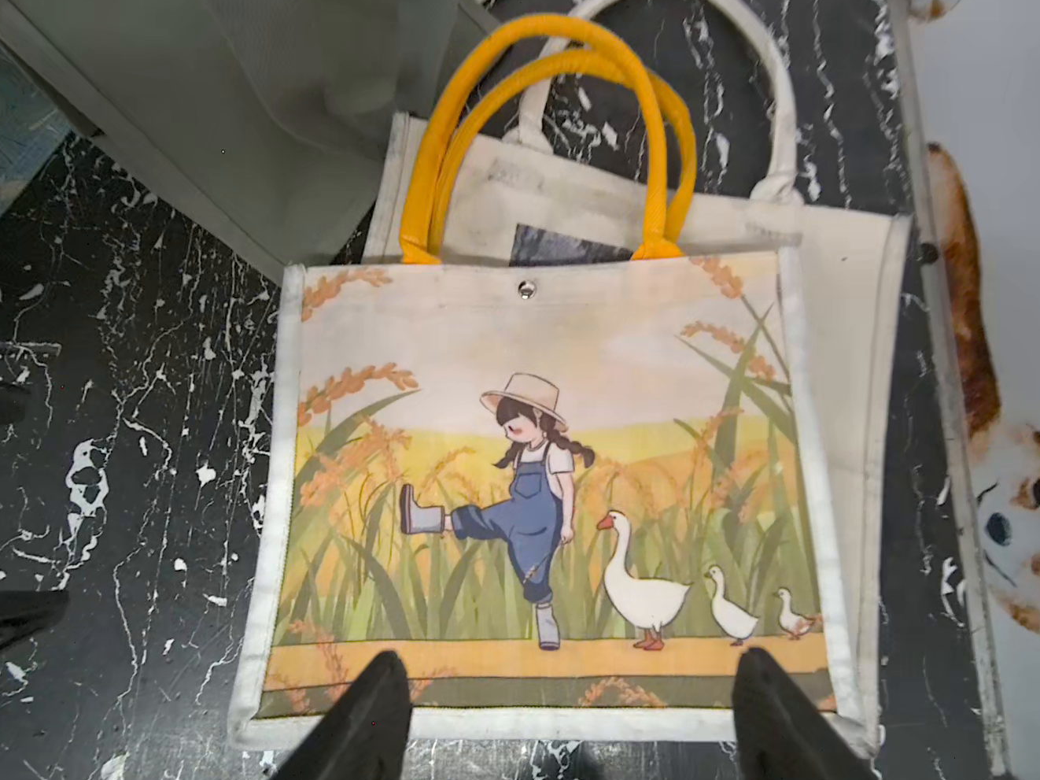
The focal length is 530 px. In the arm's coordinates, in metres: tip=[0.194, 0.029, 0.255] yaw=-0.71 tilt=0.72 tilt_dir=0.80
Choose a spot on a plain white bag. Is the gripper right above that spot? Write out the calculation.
Plain white bag: at (848, 306)
Going straight down, the gripper lands at: (558, 573)
Offset right in the image: about 0.191 m
Offset up in the image: about 0.156 m
Image right, in the arm's axes = (cos(yaw), sin(yaw)) = (cos(-0.71), sin(-0.71)) = (0.758, -0.652)
Image up, in the arm's axes = (-sin(yaw), cos(yaw)) = (0.652, 0.758)
Move = offset right * image right + offset up * image up = 0.191 * (0.758, -0.652) + 0.156 * (0.652, 0.758) = (0.246, -0.006) m
Target = tip + move = (0.194, 0.029) + (0.246, -0.006) = (0.440, 0.023) m
Length of the move = sqrt(0.246^2 + (-0.006)^2) = 0.246 m
Lined up (within 0.02 m)? 0.246 >= 0.02, so no
